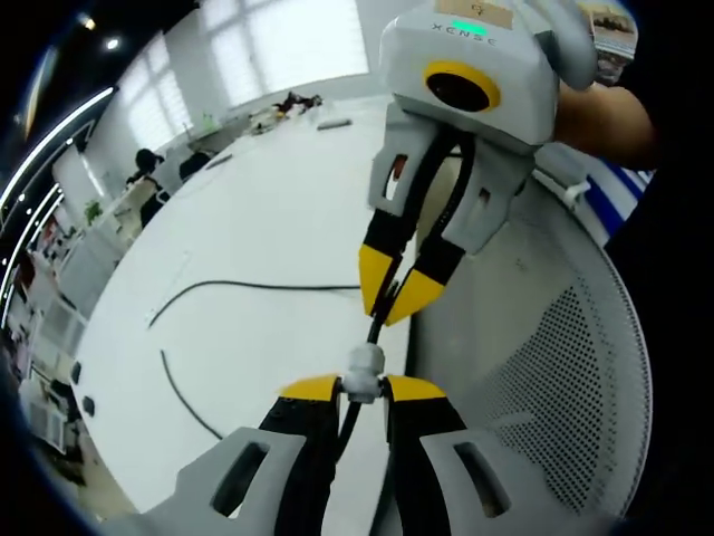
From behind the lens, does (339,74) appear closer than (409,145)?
No

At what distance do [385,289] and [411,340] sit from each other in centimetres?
20.0

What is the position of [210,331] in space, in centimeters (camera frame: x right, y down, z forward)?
(-27.2, 11.0, 35.7)

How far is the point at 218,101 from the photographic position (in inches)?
65.67

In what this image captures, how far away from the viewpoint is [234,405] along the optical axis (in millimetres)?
269

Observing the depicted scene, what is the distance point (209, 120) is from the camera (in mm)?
1761

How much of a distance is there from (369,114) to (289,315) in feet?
3.68

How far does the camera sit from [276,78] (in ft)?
5.12

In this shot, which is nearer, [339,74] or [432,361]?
[432,361]

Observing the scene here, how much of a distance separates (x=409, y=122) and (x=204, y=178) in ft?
3.81

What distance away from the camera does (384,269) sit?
12.9cm

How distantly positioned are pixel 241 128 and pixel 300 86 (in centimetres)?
68.0

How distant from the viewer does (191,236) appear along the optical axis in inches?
22.44

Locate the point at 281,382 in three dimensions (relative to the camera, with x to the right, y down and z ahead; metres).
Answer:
(-0.109, 0.155, 0.289)

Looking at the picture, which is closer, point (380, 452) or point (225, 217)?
point (380, 452)

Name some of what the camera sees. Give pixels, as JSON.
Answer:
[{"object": "cable gland", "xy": [363, 370]}]

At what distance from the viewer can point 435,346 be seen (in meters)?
0.29

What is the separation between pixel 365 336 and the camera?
319 millimetres
